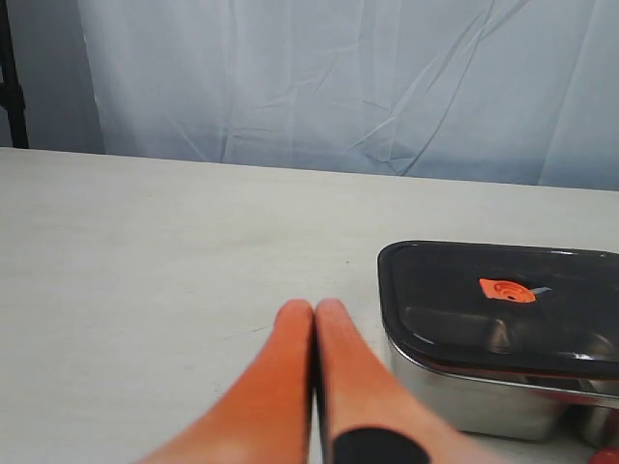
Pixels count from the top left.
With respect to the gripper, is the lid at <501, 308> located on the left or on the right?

Right.

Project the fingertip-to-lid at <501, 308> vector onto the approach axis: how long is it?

7.2 inches.

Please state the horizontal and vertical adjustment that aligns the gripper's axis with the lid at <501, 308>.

5.1 inches to the right and 4.2 inches down.

